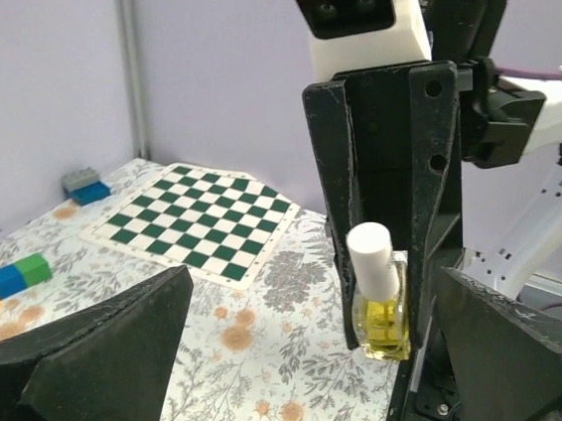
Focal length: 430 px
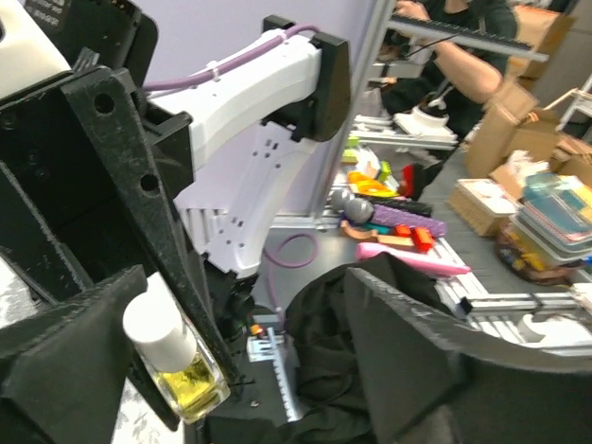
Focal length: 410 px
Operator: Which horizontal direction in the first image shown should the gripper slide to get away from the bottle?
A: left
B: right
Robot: A: left
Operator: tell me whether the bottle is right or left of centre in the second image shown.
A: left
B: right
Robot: A: left
